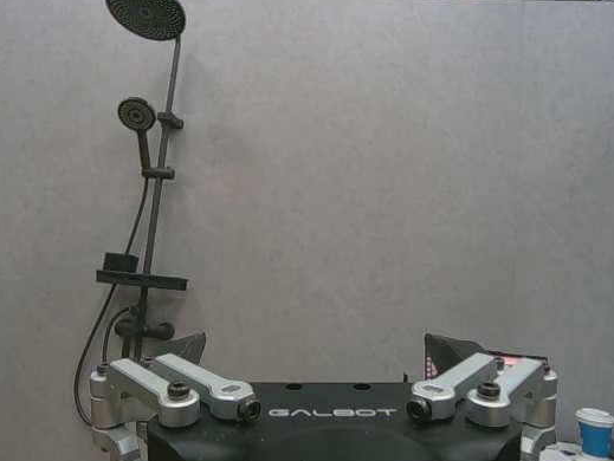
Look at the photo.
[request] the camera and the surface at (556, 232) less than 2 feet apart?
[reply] no
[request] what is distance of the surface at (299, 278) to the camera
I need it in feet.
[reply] The surface at (299, 278) sits about 5.0 feet away.
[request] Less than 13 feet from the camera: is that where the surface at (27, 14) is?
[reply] yes
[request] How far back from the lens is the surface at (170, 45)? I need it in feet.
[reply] Approximately 5.4 feet.
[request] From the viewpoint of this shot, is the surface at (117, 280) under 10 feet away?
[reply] yes
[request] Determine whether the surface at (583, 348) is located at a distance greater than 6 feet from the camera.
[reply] no
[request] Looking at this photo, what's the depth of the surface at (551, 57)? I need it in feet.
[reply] Its depth is about 5.1 feet.
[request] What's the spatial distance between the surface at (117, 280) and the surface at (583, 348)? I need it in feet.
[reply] About 4.8 feet apart.
